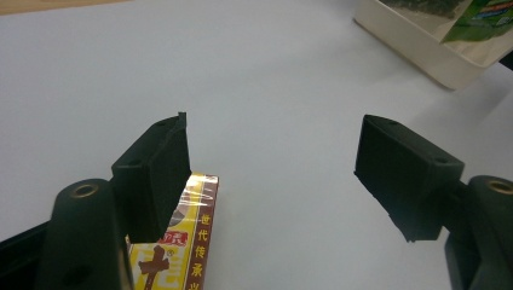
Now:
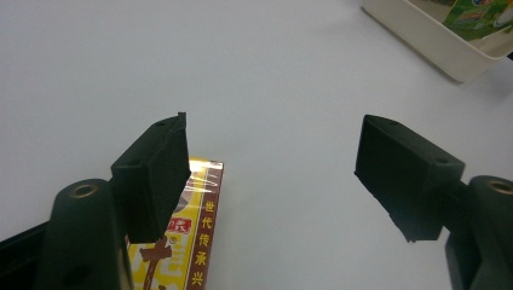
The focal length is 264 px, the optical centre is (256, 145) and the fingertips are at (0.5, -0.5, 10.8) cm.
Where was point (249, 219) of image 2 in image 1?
[245, 230]
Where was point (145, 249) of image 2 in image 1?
[144, 262]
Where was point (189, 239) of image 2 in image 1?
[185, 252]
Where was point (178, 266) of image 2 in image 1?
[175, 278]
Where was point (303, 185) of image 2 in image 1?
[299, 194]
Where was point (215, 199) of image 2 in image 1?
[211, 213]
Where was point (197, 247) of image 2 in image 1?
[194, 259]
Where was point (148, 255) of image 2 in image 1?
[146, 267]
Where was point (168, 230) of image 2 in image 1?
[166, 243]
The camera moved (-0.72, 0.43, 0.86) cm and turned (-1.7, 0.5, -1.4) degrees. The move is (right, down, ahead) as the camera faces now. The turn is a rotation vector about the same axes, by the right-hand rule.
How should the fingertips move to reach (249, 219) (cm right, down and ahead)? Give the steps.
Match in image 1: (245, 230)
Lens distortion: small
Without the rotation = (245, 230) rotated by (1.7, -0.5, 1.4) degrees = (241, 221)
Parallax in x = 241 - 249 = -8 px, too small to triangulate
Depth by eye: about 19.7 cm
Right of the camera = (x - centre x) * depth / focal length = (249 - 256) * 19.7 / 264 = -0.5 cm
Down from the camera = (y - centre y) * depth / focal length = (219 - 145) * 19.7 / 264 = 5.5 cm
Offset = (right, down, depth) - fingertips = (-0.5, 5.5, 19.7) - (0.5, -0.5, 10.8) = (-1.0, 6.0, 8.9) cm
If I closed now, would that point be between the fingertips? no
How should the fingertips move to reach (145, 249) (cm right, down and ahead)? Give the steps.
Match in image 1: (144, 262)
Lens distortion: small
Without the rotation = (144, 262) rotated by (1.7, -0.5, 1.4) degrees = (140, 250)
Parallax in x = 140 - 145 = -5 px, too small to triangulate
Depth by eye: about 14.7 cm
Right of the camera = (x - centre x) * depth / focal length = (145 - 256) * 14.7 / 264 = -6.2 cm
Down from the camera = (y - centre y) * depth / focal length = (249 - 145) * 14.7 / 264 = 5.8 cm
Offset = (right, down, depth) - fingertips = (-6.2, 5.8, 14.7) - (0.5, -0.5, 10.8) = (-6.7, 6.3, 3.9) cm
If I closed now, would that point be between the fingertips? no
